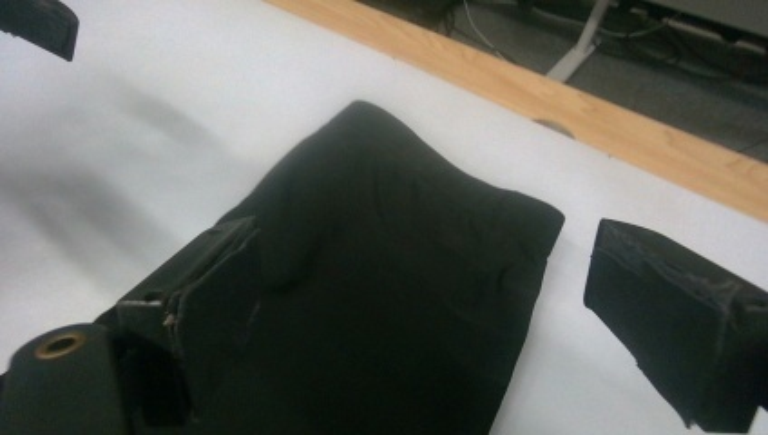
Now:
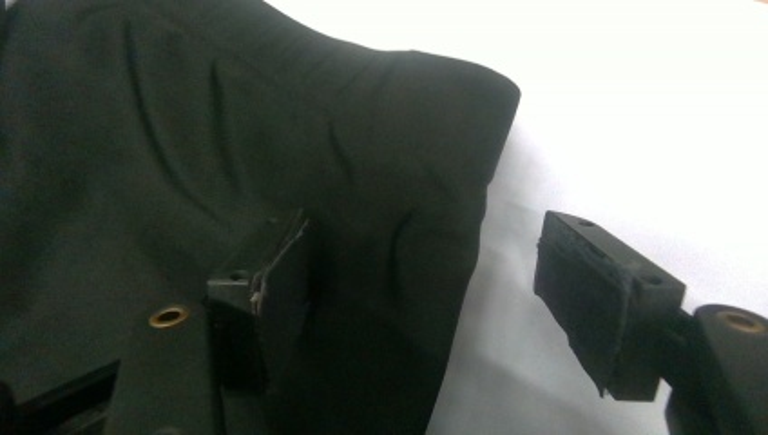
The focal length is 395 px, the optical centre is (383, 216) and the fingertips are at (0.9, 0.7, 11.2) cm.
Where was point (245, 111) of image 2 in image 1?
[428, 204]
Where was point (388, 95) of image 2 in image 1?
[502, 208]
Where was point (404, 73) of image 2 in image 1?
[511, 200]
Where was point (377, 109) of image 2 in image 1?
[496, 213]
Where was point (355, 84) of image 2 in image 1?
[485, 200]
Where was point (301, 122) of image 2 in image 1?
[456, 213]
